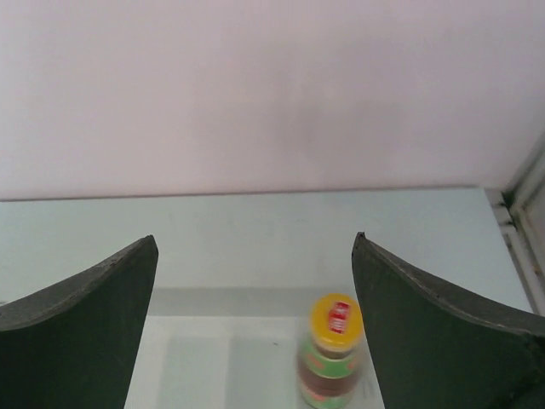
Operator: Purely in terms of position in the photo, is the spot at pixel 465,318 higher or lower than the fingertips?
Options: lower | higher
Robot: lower
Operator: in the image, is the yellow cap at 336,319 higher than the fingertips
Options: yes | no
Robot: no
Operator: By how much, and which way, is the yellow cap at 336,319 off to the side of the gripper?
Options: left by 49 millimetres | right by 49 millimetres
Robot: right by 49 millimetres
